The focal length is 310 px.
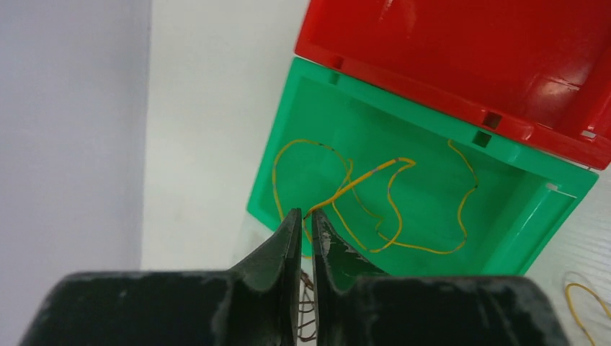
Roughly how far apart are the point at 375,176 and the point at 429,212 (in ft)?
0.167

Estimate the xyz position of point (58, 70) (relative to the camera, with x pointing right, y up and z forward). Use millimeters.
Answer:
(-301, 124, 367)

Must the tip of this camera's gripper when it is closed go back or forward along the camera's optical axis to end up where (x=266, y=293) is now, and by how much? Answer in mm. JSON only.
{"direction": "back", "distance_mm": 109}

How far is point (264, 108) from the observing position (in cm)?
32.0

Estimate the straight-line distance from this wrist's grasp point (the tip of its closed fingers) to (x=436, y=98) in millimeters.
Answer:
87

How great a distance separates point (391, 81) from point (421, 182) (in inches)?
3.96

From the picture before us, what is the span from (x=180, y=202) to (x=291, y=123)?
0.896ft

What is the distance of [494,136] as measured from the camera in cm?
14.6

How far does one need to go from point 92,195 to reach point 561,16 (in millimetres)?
539

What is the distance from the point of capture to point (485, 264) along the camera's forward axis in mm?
186

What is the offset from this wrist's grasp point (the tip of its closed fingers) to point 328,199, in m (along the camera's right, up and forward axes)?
(0.018, -0.004, 0.132)

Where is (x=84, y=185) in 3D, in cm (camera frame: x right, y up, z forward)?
(-31.2, -1.6, 42.5)

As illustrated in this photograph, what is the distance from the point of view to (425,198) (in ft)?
0.791

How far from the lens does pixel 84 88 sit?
39.4 centimetres

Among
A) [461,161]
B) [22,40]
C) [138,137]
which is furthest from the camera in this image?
[138,137]

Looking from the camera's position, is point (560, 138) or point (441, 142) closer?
point (560, 138)

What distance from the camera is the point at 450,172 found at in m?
0.229

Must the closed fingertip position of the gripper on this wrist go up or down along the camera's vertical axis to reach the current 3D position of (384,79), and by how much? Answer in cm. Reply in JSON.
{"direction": "up", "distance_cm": 7.0}

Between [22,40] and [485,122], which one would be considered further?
[22,40]

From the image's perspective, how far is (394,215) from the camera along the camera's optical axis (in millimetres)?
256

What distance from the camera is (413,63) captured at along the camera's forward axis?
0.232m

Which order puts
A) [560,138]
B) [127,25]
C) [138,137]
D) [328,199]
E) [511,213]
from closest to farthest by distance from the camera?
[560,138] → [511,213] → [328,199] → [127,25] → [138,137]

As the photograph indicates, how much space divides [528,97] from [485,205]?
0.248 feet

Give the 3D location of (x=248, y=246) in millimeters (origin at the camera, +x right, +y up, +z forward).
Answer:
(-72, -84, 359)

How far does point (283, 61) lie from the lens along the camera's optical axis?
0.300 meters

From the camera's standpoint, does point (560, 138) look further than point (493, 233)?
No

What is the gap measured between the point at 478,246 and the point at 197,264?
1.133 ft
